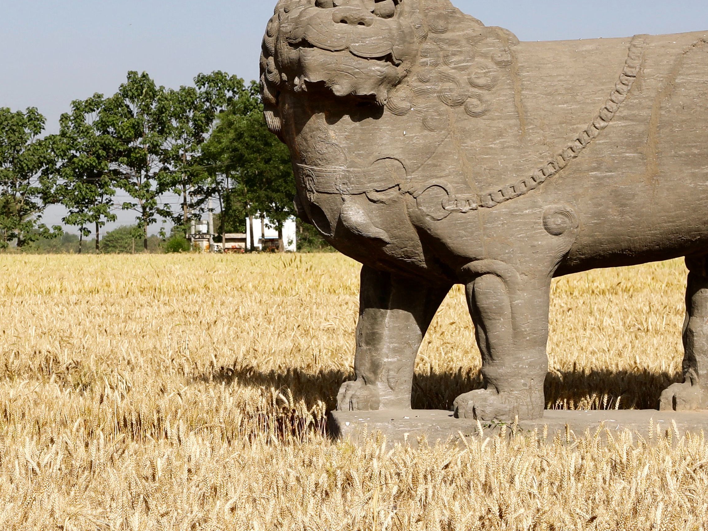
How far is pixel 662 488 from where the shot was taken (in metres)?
5.78

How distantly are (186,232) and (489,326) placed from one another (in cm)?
6078

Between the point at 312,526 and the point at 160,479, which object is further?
the point at 160,479

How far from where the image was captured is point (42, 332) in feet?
45.6

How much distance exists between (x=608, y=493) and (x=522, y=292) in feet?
5.78

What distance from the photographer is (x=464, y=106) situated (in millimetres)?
7154

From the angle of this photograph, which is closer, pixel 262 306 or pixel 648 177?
pixel 648 177

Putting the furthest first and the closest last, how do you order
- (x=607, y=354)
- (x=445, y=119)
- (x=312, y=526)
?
(x=607, y=354)
(x=445, y=119)
(x=312, y=526)

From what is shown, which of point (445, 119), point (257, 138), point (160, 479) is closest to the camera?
point (160, 479)

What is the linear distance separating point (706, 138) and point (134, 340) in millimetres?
7005

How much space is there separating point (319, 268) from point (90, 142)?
42295 mm

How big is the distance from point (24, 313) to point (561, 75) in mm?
10947

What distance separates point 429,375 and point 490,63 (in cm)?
326

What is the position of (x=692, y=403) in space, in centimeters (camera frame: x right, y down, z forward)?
(179, 73, 818)

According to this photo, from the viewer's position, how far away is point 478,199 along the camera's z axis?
280 inches

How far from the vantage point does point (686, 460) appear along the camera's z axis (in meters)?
6.40

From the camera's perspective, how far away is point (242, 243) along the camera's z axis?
68.9 metres

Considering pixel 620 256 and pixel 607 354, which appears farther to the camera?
pixel 607 354

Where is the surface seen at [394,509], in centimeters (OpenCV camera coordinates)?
(13, 86, 517)

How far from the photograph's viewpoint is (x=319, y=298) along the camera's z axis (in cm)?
2136

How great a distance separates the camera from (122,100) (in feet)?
239

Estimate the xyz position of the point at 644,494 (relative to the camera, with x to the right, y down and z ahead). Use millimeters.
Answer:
(1062, 848, 5648)

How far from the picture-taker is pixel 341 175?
7069 mm
